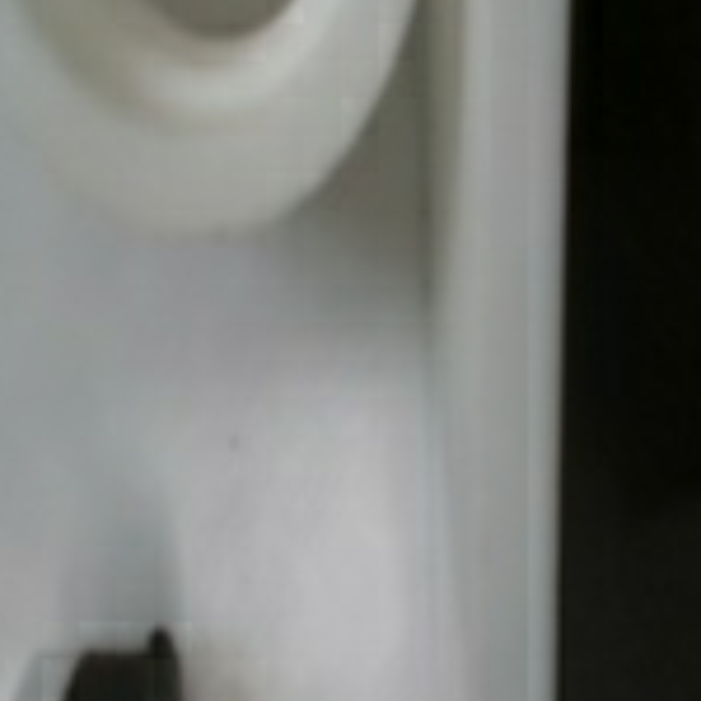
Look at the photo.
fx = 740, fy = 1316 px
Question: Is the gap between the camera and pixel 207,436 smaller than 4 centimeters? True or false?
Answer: false

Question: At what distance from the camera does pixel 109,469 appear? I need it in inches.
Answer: 3.4 inches

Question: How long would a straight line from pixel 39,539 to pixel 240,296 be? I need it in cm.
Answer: 2.7 centimeters

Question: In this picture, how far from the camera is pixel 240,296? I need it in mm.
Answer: 83 millimeters

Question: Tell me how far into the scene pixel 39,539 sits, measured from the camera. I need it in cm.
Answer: 8.7 centimeters

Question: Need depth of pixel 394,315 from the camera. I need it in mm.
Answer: 84 millimeters

